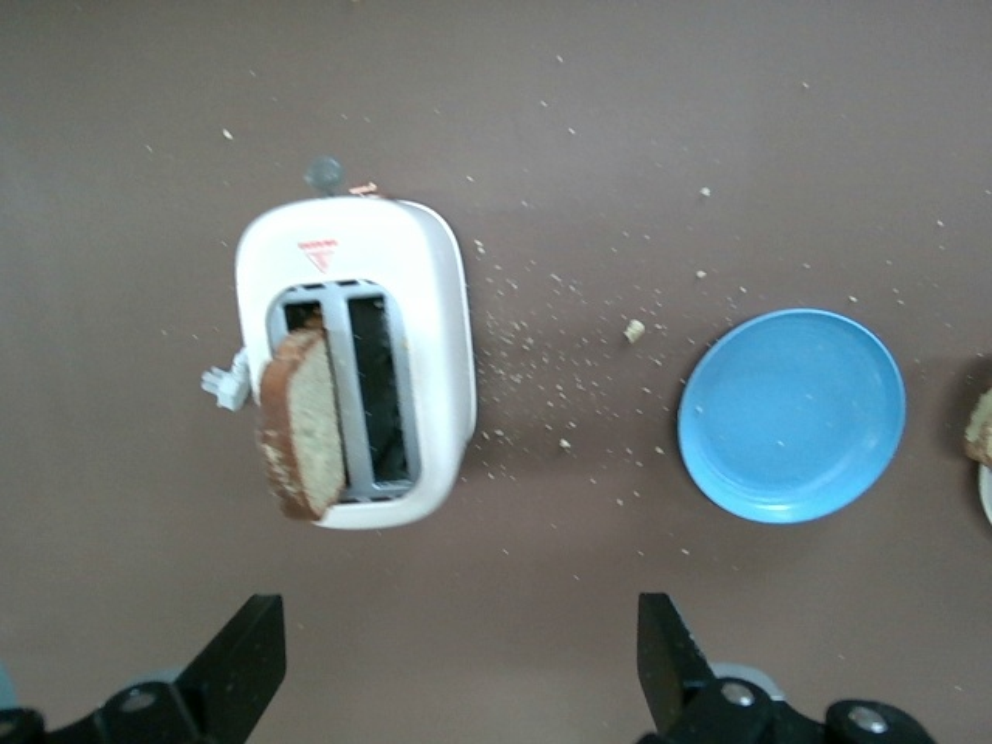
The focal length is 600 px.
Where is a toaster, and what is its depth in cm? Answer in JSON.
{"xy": [366, 267], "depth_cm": 37.1}
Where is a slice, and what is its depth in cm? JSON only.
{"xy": [301, 442], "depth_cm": 33.6}
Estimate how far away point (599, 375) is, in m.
0.545
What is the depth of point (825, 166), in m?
0.498
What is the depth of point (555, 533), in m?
0.583
